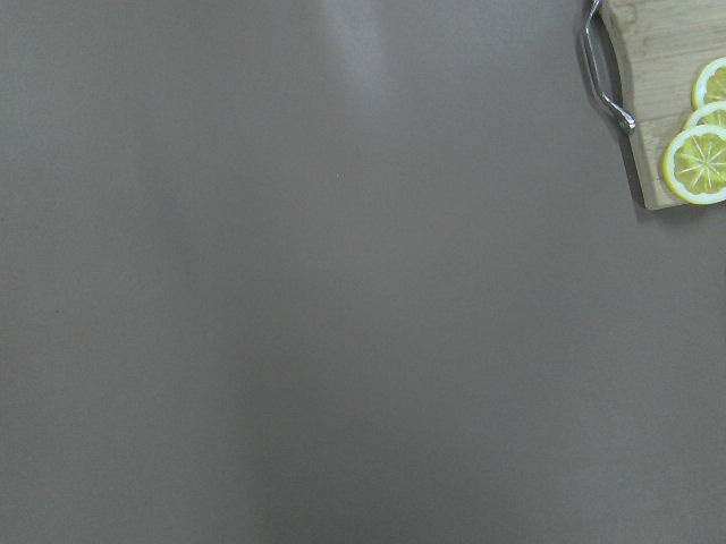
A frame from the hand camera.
From the viewpoint of this photo, the point at (x=304, y=509) is 382 mm away.
Between the point at (x=545, y=367) and the point at (x=304, y=509), the distance is 204 mm.
The estimated depth of the point at (x=518, y=440) from the camera is 388 mm.
